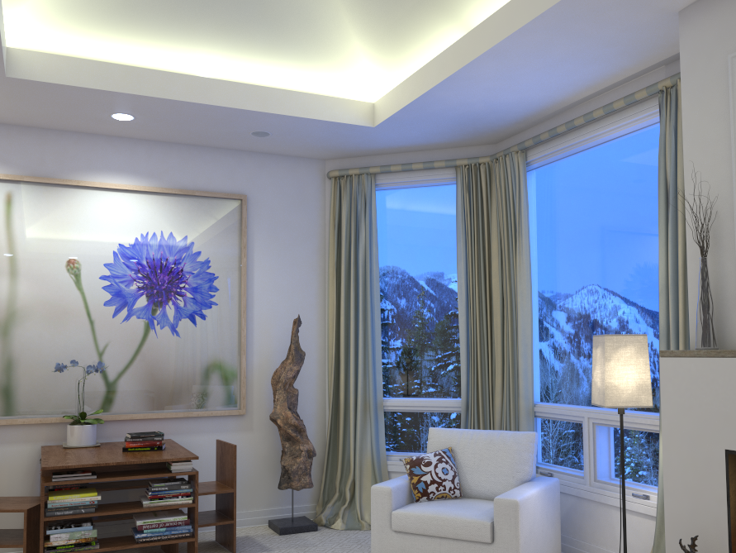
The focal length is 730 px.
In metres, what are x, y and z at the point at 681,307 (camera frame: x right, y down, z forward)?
(1.40, 0.14, 3.23)

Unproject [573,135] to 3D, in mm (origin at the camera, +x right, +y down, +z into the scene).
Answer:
(1155, -787, 4109)

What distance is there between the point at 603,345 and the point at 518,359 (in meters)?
1.22

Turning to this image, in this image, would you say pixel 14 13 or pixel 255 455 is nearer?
pixel 14 13

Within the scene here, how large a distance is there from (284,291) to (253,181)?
0.77 meters

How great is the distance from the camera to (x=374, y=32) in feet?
13.5

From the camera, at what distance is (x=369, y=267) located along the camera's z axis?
497 cm

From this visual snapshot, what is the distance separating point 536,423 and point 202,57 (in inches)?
113

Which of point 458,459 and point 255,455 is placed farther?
point 255,455

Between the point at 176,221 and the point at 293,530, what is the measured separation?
210 centimetres

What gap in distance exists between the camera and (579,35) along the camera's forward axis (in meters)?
3.20

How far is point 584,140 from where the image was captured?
4061 mm

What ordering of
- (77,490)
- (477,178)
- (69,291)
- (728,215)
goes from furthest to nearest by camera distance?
1. (477,178)
2. (69,291)
3. (77,490)
4. (728,215)

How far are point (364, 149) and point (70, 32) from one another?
192 cm

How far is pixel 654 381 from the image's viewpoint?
3.59 meters

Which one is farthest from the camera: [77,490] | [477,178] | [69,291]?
[477,178]

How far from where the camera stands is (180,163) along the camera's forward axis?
4.83 metres

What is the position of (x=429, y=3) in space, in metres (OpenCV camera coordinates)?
(0.31, -1.35, 3.67)

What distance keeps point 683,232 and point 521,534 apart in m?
1.56

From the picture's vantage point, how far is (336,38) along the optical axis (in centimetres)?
422

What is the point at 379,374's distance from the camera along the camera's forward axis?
4.95m

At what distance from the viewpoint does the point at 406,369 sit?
4.98 metres

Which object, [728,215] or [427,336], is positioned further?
[427,336]
